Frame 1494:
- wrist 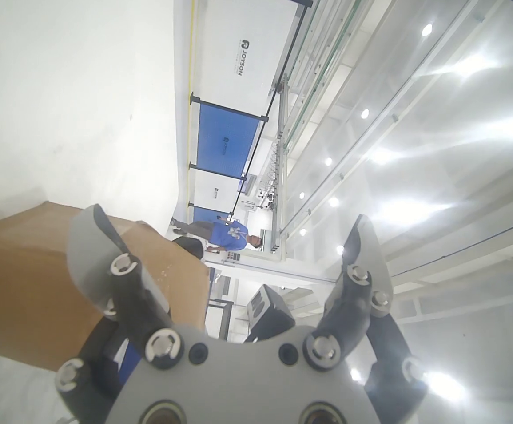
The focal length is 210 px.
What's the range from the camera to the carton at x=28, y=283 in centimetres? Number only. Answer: 10
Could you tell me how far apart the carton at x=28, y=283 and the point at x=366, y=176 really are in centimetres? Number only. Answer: 570
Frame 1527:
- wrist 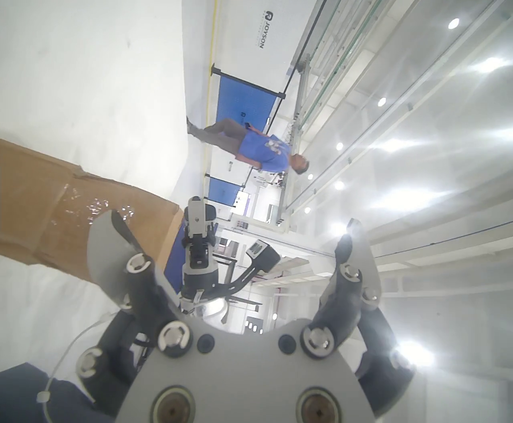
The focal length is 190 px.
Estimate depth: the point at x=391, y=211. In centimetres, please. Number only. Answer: 443
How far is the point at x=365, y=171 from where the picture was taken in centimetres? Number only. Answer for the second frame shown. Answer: 490
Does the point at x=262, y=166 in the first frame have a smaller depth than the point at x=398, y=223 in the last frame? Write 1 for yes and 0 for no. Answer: 0
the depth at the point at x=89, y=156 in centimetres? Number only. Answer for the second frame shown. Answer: 24
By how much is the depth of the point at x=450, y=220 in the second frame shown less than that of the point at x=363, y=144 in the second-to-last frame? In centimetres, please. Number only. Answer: 124
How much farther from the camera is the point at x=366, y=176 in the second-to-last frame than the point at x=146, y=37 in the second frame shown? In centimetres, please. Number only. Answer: 477
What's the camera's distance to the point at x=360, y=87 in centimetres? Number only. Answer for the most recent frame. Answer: 489
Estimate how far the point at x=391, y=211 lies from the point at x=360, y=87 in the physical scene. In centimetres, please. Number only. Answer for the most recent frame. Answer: 334
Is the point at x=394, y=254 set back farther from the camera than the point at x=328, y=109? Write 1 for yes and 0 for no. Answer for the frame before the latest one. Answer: 0
